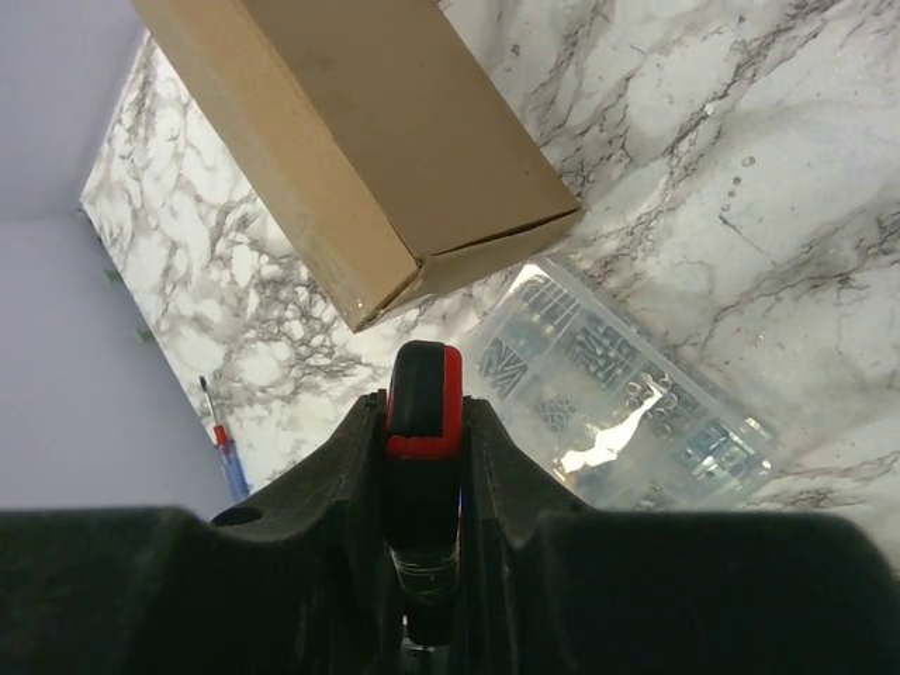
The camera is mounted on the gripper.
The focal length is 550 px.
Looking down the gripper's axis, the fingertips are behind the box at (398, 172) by 15.0cm.
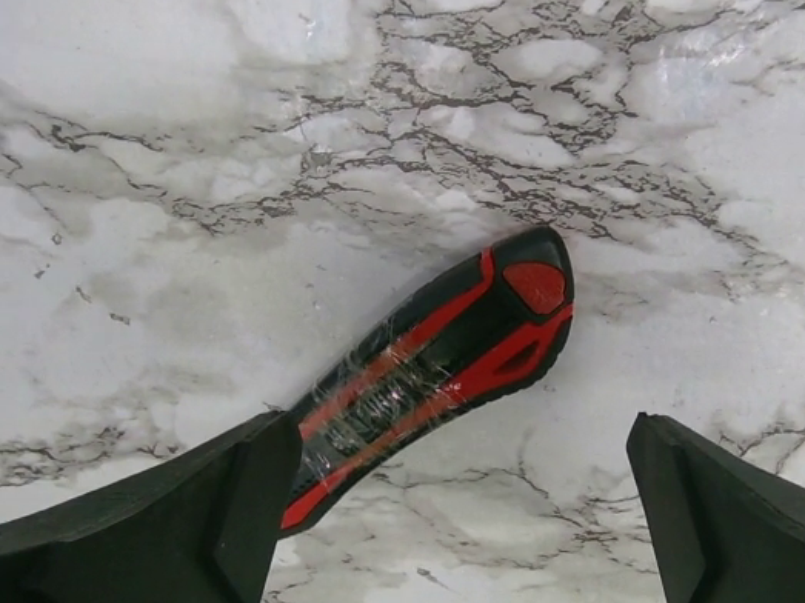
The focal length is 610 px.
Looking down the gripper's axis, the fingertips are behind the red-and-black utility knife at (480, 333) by 2.9cm.
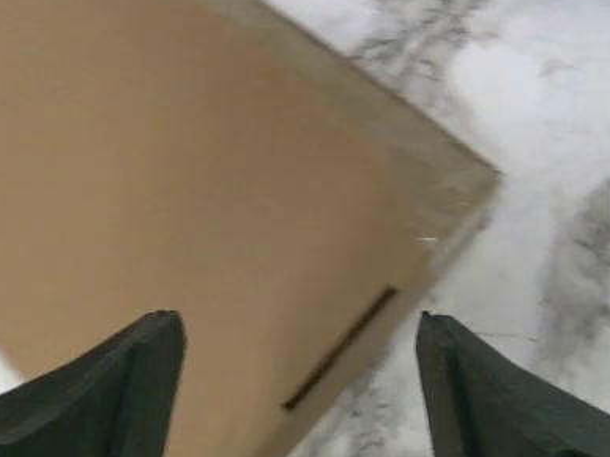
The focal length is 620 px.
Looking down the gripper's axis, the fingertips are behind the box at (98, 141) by 12.2cm.
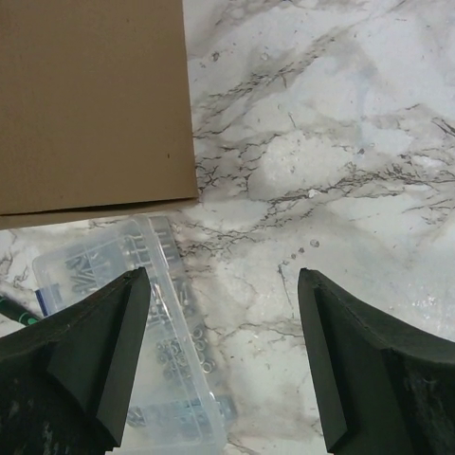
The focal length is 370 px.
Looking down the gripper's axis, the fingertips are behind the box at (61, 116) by 8.5cm.
